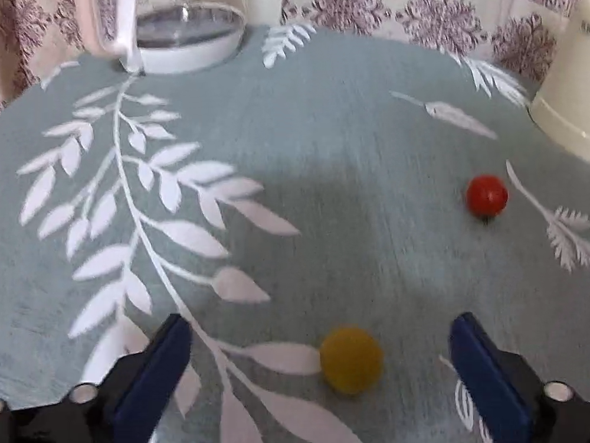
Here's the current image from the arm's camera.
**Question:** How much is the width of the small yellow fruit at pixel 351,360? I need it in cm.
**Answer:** 3 cm

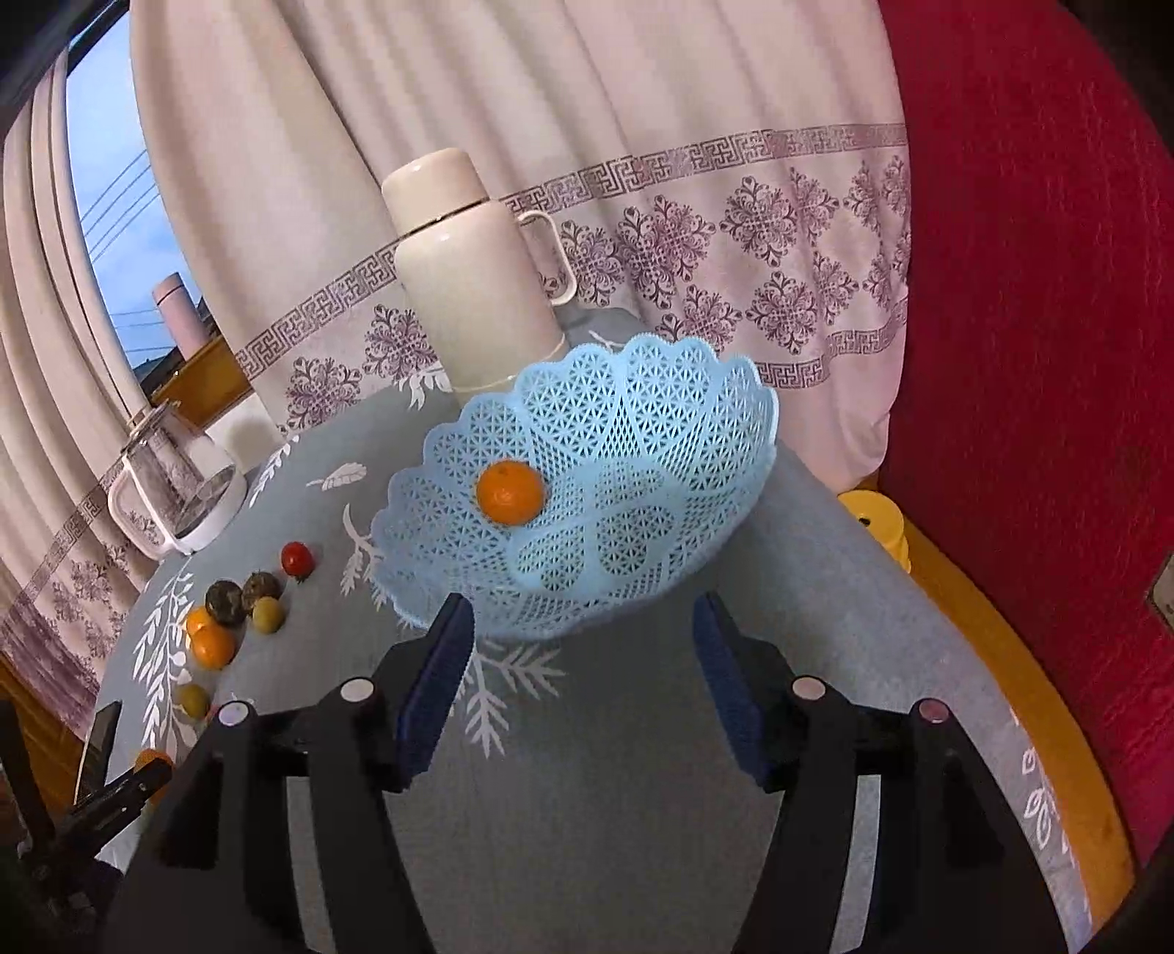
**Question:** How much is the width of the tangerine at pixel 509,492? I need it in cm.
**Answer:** 4 cm

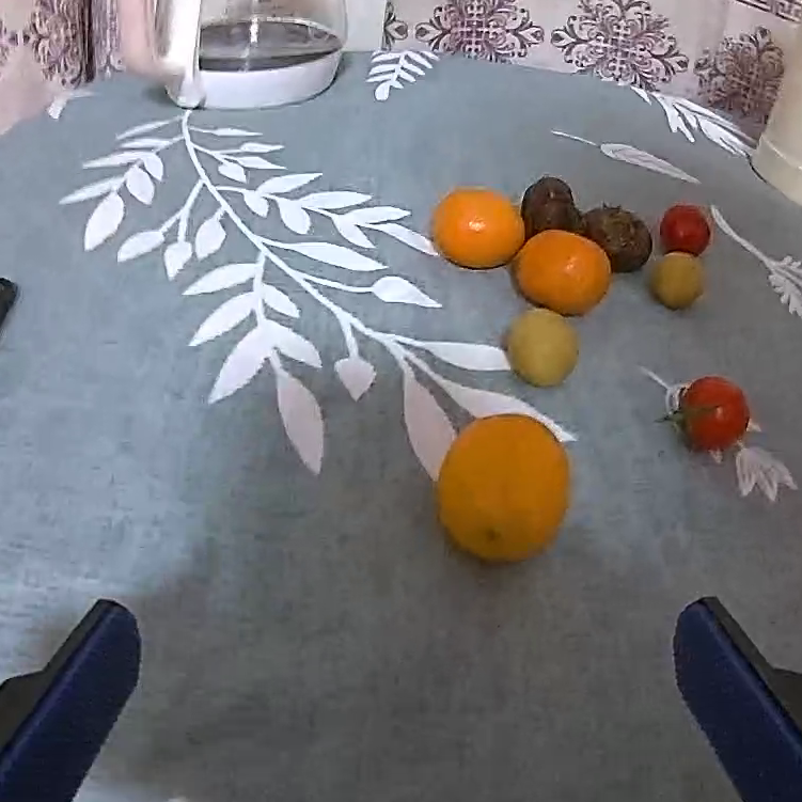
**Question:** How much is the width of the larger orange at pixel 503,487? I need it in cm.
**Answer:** 4 cm

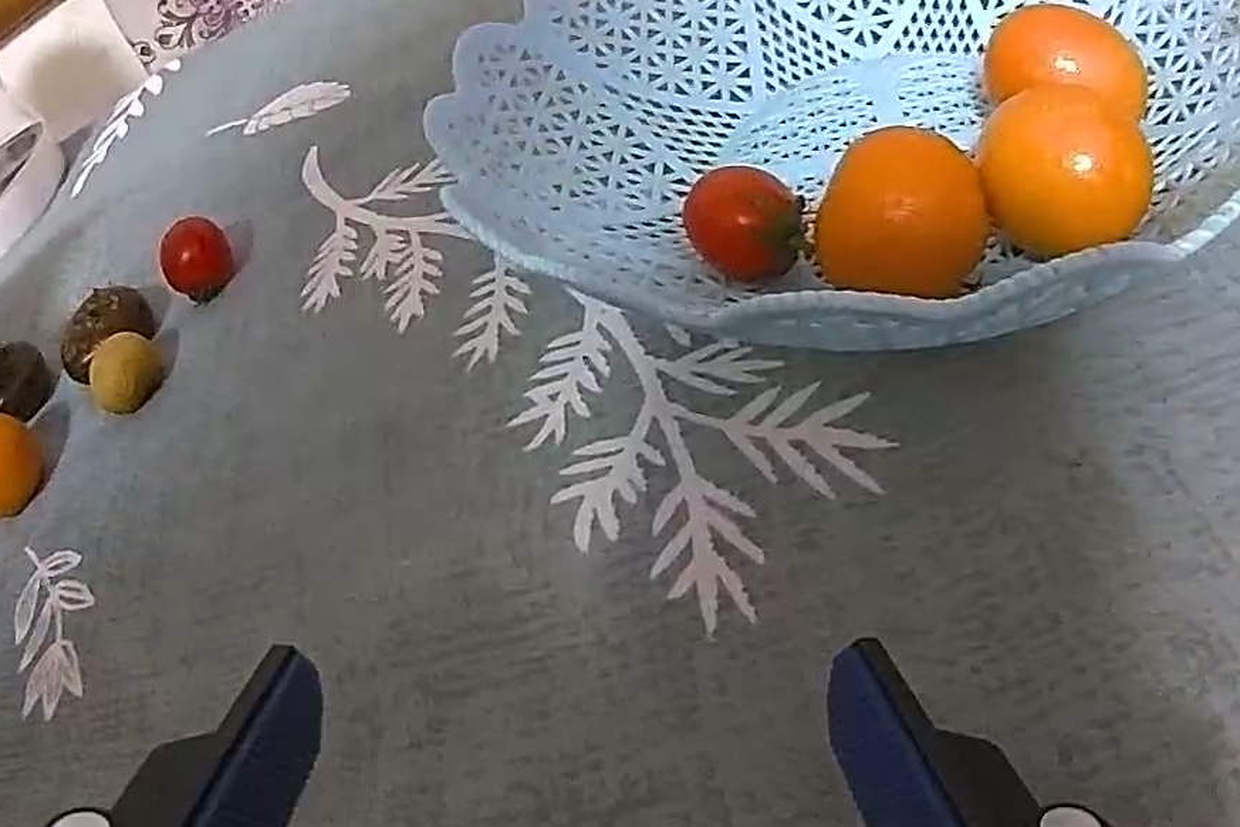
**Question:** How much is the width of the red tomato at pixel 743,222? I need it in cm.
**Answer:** 3 cm

